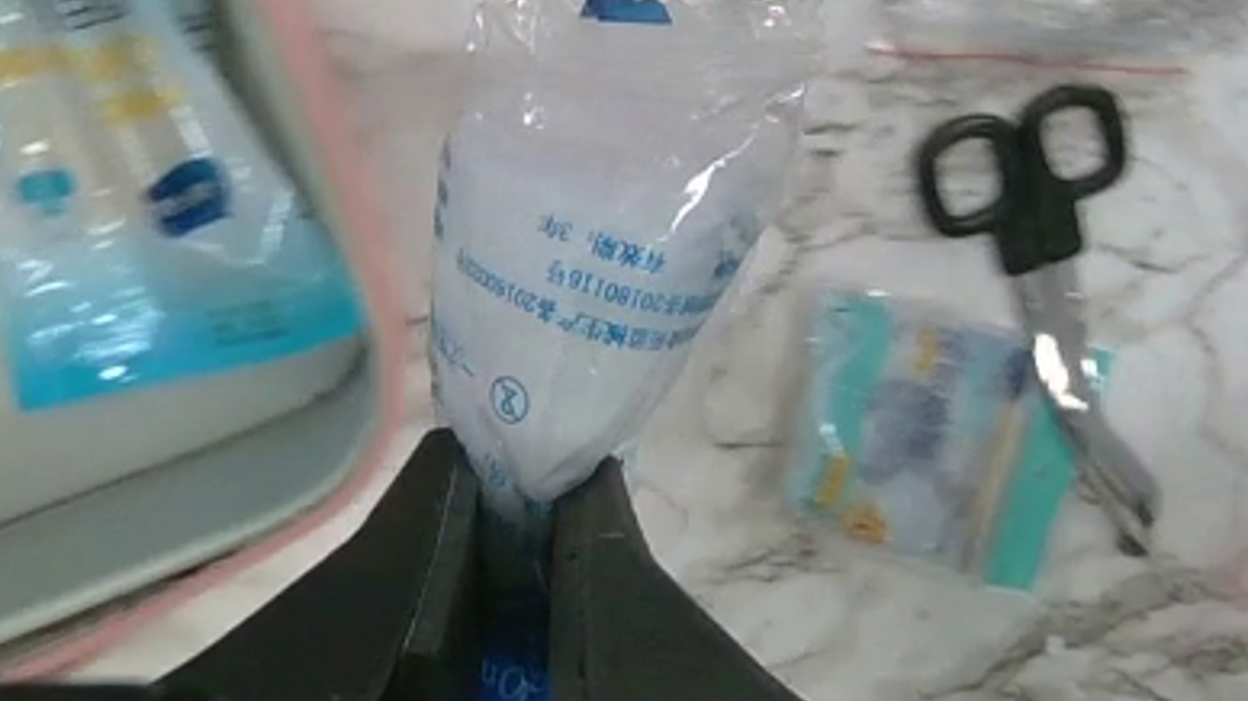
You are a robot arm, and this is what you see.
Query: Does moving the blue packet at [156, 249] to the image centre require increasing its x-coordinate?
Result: yes
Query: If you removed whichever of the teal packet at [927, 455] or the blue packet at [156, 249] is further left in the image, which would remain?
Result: the teal packet
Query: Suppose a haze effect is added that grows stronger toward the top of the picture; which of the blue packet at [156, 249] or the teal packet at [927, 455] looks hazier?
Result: the blue packet
